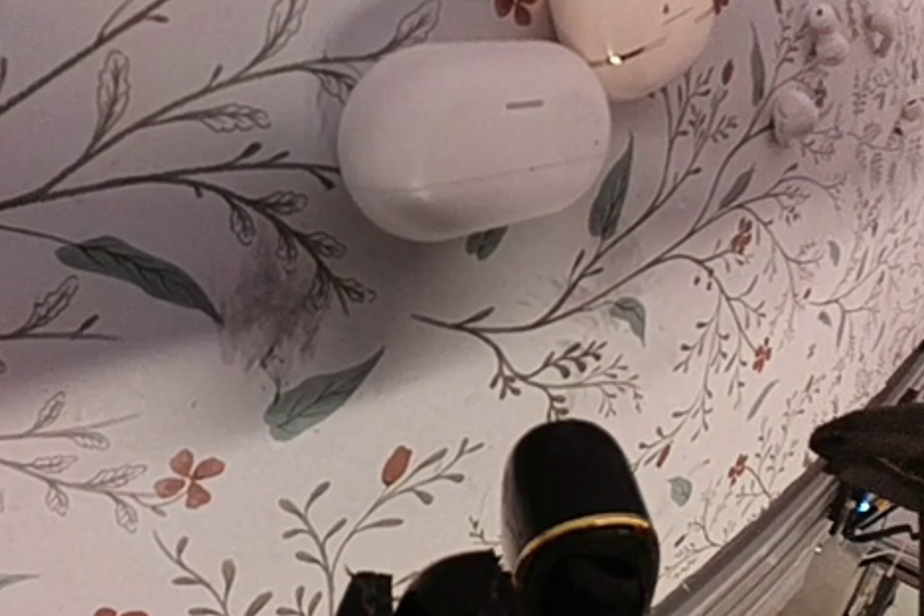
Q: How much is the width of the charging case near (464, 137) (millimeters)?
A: 38 millimeters
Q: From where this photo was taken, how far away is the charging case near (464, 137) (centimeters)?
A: 12.4 centimeters
